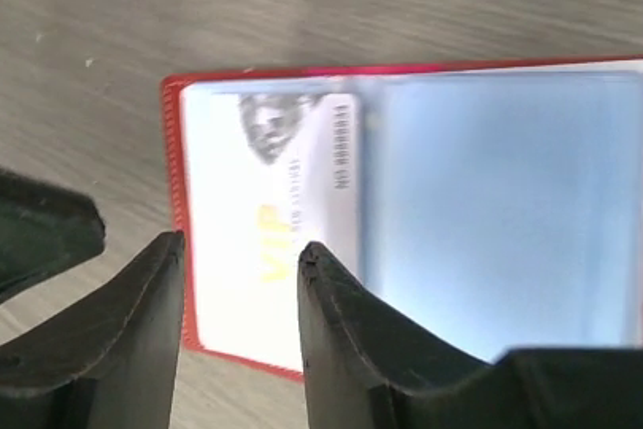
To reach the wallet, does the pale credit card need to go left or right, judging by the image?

right

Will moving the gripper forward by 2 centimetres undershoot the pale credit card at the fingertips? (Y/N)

Y

